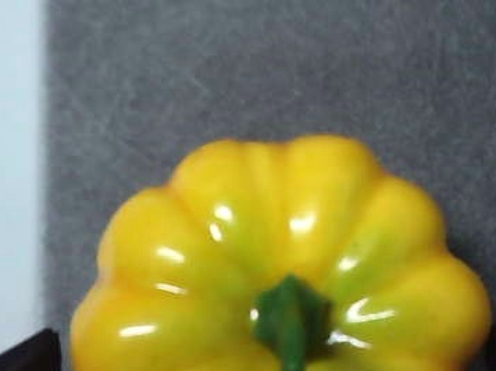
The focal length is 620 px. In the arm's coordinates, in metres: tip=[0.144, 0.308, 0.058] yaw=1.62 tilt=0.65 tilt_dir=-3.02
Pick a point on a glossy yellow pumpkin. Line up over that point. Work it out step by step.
Glossy yellow pumpkin: at (275, 332)
Where the gripper would land: (277, 348)
Offset right in the picture ≈ 0.001 m
Offset up in the picture ≈ 0.002 m
Picture right, in the arm's axes = (cos(yaw), sin(yaw)) = (cos(1.62), sin(1.62)) = (-0.049, 0.999)
Picture up, in the arm's axes = (-sin(yaw), cos(yaw)) = (-0.999, -0.049)
Move = offset right × picture right + offset up × picture up = 0.001 × (-0.049, 0.999) + 0.002 × (-0.999, -0.049) = (-0.002, 0.001) m
Goal = tip + move = (0.144, 0.308) + (-0.002, 0.001) = (0.142, 0.309) m
Length of the move = √((-0.002)² + 0.001²) = 0.002 m
Lined up already (within 0.02 m)? 0.002 < 0.02, so yes
